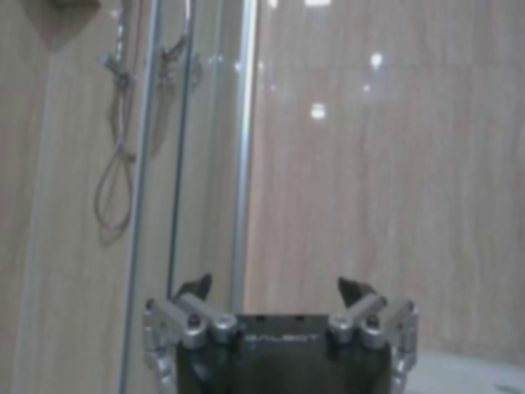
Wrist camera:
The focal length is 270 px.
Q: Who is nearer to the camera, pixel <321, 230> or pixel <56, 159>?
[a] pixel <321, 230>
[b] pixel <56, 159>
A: [a]
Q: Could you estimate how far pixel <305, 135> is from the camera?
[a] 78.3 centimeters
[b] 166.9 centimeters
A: [a]
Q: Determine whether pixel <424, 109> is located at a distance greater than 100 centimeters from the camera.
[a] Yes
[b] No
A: [b]
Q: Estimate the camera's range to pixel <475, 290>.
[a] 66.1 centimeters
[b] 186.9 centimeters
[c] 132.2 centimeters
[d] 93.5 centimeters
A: [a]
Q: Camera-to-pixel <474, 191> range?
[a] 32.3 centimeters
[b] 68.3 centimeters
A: [b]
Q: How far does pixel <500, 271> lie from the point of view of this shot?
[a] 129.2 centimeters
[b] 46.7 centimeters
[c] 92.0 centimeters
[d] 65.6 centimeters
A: [d]
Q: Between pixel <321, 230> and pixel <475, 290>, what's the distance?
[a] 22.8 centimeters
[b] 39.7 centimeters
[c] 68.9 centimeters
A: [b]
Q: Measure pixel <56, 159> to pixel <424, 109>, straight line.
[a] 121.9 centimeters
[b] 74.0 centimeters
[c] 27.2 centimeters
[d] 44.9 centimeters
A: [a]
